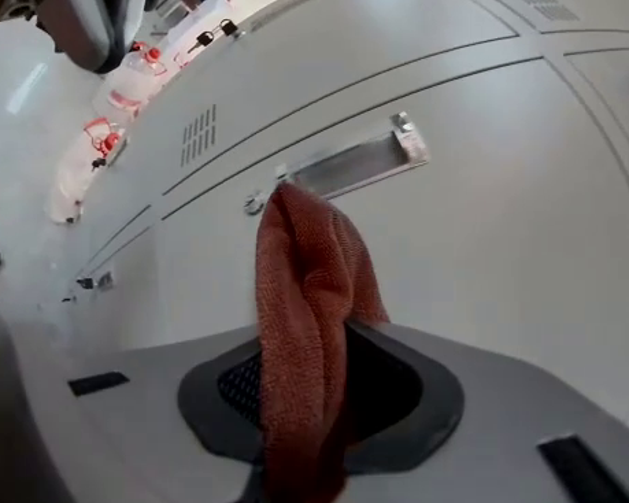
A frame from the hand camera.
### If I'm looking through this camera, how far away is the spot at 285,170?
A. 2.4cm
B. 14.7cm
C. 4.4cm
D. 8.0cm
B. 14.7cm

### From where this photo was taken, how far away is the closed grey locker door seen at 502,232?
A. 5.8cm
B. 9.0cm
B. 9.0cm

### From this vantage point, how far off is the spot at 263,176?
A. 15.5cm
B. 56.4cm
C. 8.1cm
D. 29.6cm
A. 15.5cm

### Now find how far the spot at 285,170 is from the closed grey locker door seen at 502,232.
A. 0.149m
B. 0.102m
A. 0.149m

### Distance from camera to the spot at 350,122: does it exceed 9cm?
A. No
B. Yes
B. Yes

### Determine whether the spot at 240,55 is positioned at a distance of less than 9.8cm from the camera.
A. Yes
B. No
B. No

